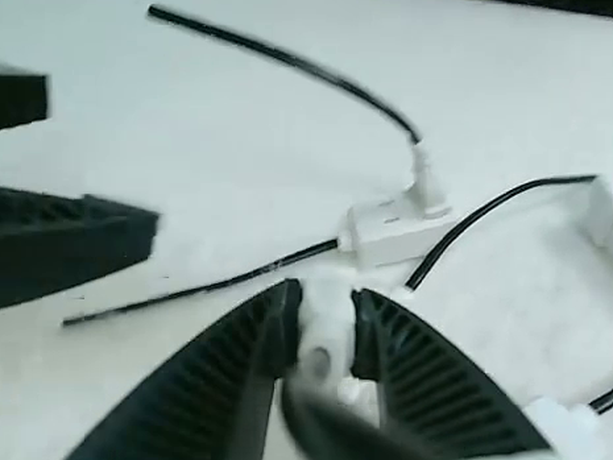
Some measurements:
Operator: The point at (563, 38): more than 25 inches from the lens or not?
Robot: No
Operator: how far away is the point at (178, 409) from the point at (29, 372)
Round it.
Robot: approx 20 centimetres
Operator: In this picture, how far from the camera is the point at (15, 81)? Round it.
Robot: Somewhere near 14 centimetres.
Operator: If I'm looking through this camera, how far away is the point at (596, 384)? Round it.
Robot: Its depth is about 22 centimetres.
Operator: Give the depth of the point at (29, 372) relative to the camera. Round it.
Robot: Depth: 26 centimetres.
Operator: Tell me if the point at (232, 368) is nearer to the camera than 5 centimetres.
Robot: No
